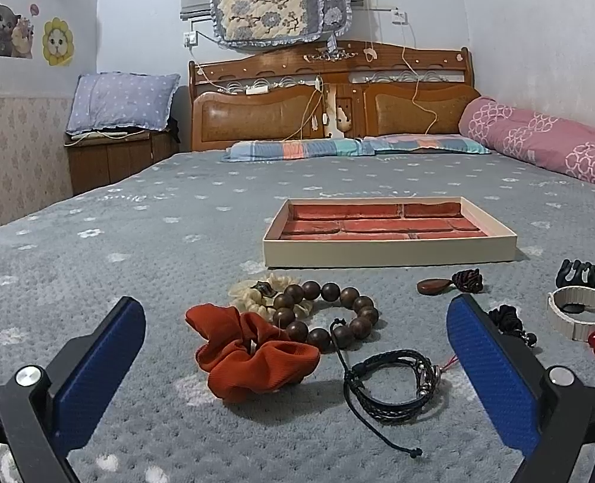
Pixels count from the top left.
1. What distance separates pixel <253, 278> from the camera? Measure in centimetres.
43
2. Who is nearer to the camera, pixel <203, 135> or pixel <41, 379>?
pixel <41, 379>
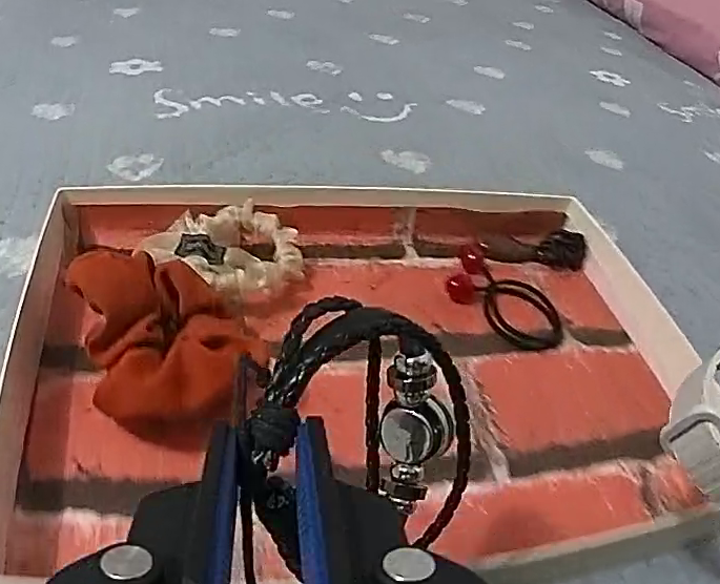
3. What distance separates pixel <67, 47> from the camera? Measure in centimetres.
63
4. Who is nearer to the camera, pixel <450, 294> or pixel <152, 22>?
pixel <450, 294>
